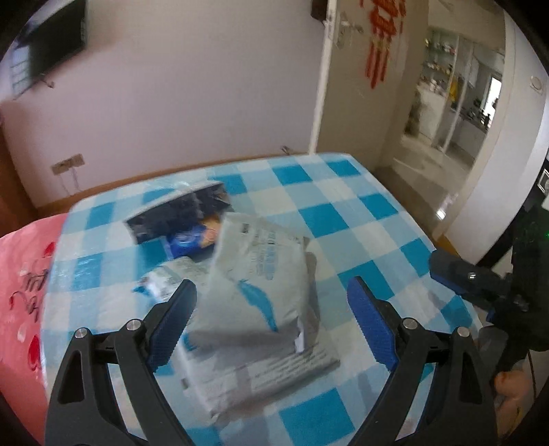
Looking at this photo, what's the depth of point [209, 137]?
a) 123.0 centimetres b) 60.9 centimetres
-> a)
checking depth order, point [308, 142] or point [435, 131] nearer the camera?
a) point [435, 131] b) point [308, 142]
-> b)
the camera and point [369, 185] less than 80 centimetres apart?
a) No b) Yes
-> b)
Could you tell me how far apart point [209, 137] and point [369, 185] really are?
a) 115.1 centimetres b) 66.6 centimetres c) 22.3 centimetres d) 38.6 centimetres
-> a)
